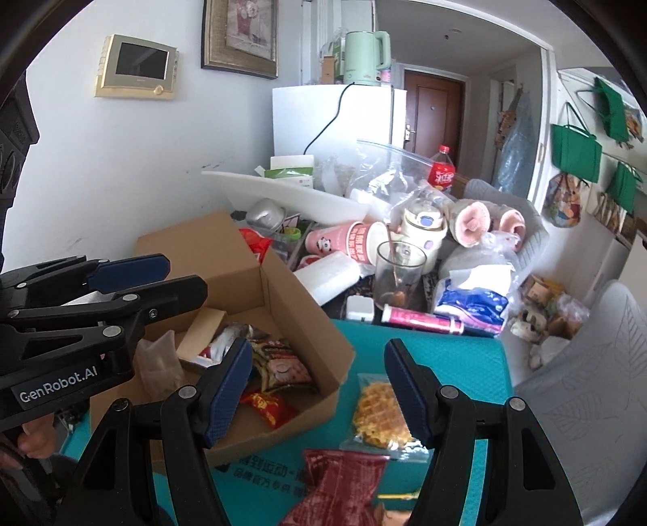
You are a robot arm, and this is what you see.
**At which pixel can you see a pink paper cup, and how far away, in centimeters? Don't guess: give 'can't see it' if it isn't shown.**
<348, 241>, 47.4 cm

